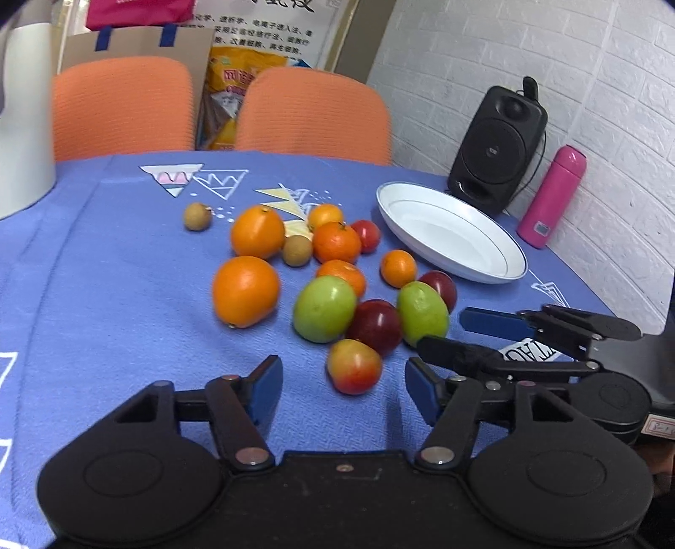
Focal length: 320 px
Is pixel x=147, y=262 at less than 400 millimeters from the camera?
Yes.
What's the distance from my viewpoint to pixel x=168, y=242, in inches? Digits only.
9.2
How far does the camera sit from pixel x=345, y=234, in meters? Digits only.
0.259
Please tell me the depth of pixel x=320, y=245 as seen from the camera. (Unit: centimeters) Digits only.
25.5
